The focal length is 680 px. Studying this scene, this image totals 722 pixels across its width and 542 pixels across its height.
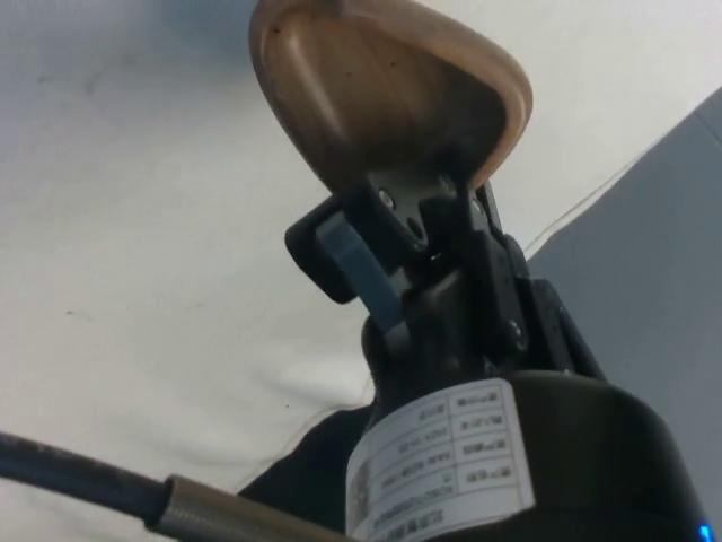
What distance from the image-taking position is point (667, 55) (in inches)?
16.43

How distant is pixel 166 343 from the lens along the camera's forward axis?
0.451 m

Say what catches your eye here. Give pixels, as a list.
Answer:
- cup [385,96]

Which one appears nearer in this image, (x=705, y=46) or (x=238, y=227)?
(x=238, y=227)

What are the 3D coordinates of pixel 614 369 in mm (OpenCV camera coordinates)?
(405, 140, 1115)

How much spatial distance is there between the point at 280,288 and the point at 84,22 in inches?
9.38

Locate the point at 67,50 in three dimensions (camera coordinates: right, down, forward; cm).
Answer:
(-10.5, -8.2, 24.5)

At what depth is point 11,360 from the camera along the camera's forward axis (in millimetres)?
390

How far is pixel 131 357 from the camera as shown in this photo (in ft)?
1.461

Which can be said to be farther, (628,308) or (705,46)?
(628,308)

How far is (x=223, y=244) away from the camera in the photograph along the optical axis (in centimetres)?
38.4

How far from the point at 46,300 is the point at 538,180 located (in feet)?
1.056

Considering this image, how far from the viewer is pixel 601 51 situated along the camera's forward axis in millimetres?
384

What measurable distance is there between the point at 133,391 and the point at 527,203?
12.33 inches

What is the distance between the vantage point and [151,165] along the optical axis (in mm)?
310

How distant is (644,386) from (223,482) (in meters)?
0.676

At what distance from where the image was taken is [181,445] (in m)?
0.610

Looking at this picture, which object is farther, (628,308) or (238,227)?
(628,308)
